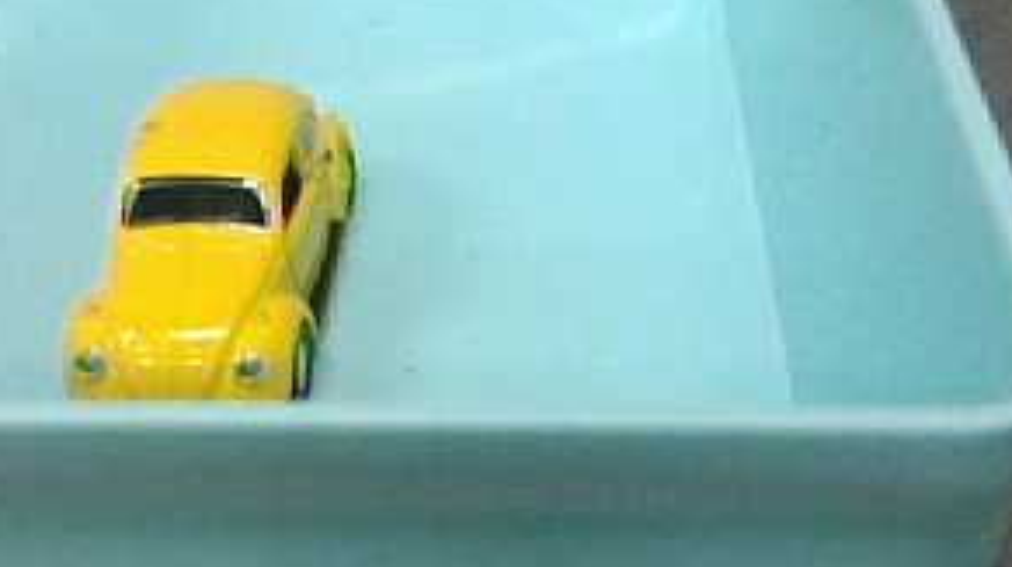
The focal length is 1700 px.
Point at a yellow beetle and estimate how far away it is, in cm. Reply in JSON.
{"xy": [234, 200], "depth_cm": 34.0}
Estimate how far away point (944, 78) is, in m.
0.24
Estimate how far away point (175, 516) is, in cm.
19.8
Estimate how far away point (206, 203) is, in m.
0.34
